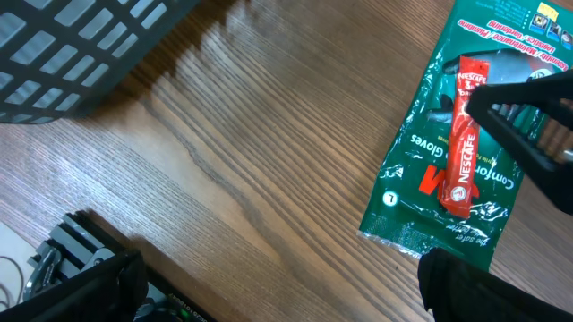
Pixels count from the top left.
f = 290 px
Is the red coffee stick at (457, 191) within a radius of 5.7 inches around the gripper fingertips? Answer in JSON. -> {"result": false}
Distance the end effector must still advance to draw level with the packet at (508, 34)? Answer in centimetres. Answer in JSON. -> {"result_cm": 25.0}
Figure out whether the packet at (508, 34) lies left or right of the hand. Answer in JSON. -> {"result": "right"}
